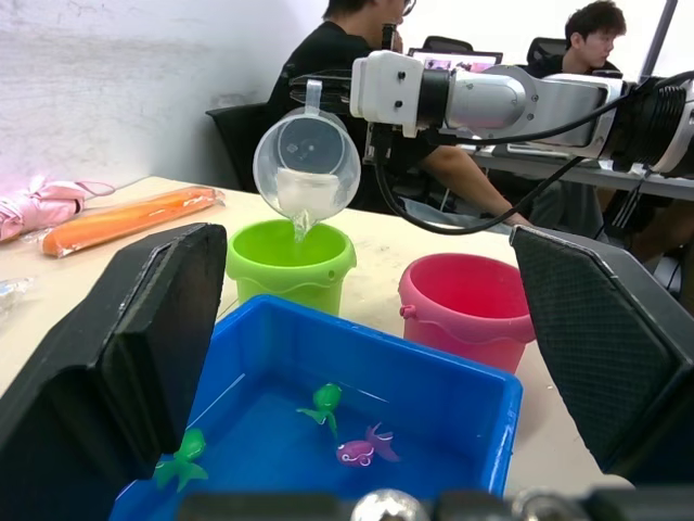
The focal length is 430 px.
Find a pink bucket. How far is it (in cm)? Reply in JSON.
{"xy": [447, 315], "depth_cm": 29.7}
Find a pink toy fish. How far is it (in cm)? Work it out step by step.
Pixel: (355, 453)
Edges: (337, 457), (389, 442)
Size in pixels = √((389 − 337)² + (457 − 442)²) = 54 px
Actual size ≈ 3.6 cm
Depth = focal length × actual size / size in pixels = 430 × 3.6 / 54 = 28.7 cm
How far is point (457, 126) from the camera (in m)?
0.34
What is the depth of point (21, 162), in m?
0.61
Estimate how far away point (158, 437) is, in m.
0.07
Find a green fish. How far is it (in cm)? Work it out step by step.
Pixel: (326, 398)
Edges: (317, 422), (341, 389)
Size in pixels = √((341 − 317)² + (422 − 389)²) = 41 px
Actual size ≈ 2.9 cm
Depth = focal length × actual size / size in pixels = 430 × 2.9 / 41 = 30.4 cm
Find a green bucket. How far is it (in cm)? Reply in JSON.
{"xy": [305, 271], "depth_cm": 33.7}
